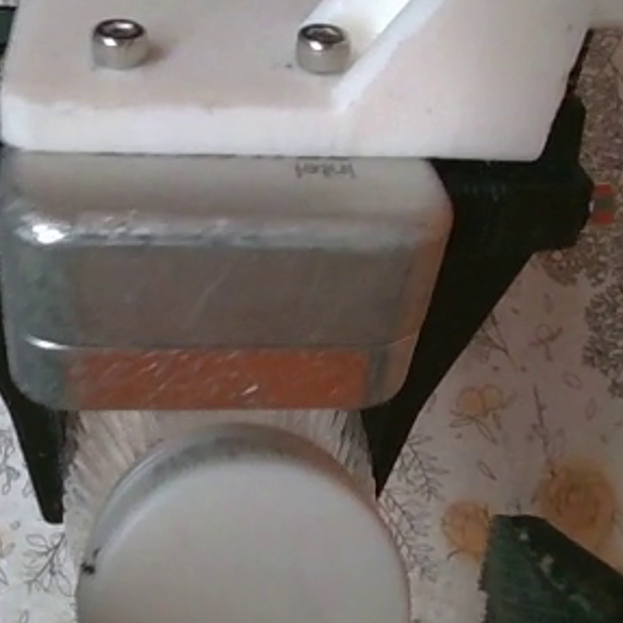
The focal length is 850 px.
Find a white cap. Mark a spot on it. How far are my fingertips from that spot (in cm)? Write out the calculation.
Where the fingertips would meet: at (240, 562), depth ≈ 9.6 cm
White cap: at (242, 608), depth ≈ 9.3 cm
Ahead = object depth − fingertip depth = 9.3 − 9.6 = -0.3 cm
Right of the fingertips ≈ 0.0 cm
Down from the fingertips ≈ 0.4 cm
Straight-line distance = √(ahead² + right² + down²) = √((-0.3)² + 0.0² + 0.4²) = 0.5 cm
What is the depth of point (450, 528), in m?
0.297
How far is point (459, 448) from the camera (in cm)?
29.9
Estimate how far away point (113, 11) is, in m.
0.088
